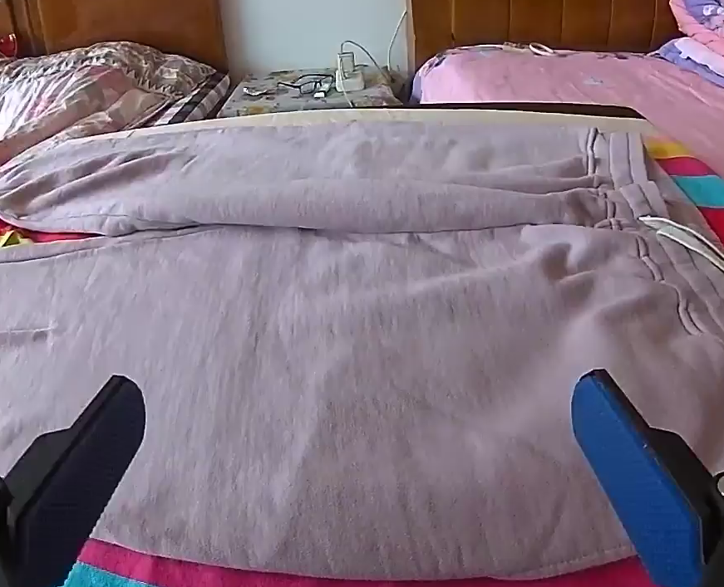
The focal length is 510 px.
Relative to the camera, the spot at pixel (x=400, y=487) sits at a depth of 8.5 inches.
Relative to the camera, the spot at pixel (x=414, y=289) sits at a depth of 12.8 inches.
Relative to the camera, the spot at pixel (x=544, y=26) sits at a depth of 52.2 inches.
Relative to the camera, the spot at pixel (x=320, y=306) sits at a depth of 12.6 inches.
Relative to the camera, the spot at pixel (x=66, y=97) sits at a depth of 44.3 inches.
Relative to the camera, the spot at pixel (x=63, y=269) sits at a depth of 14.5 inches.
